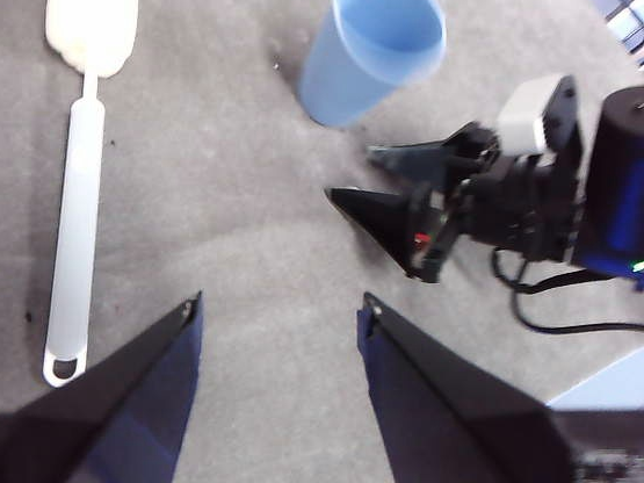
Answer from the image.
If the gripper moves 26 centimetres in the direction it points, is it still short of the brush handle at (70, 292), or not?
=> no
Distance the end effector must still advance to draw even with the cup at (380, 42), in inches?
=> about 11.7 inches
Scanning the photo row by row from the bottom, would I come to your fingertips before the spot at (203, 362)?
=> no
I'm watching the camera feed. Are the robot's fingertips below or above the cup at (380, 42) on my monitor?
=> below
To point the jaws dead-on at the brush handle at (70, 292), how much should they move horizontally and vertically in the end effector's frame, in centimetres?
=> left 10.9 centimetres, then down 6.6 centimetres
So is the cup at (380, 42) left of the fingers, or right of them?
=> right
